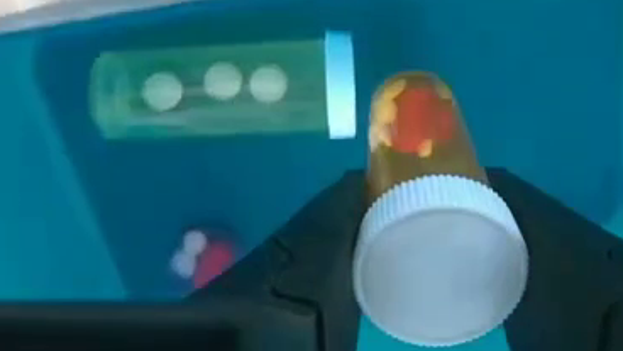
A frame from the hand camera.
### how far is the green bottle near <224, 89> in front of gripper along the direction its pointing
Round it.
4 cm

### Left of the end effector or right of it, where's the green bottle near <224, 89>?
left

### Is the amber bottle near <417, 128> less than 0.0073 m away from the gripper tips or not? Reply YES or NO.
NO

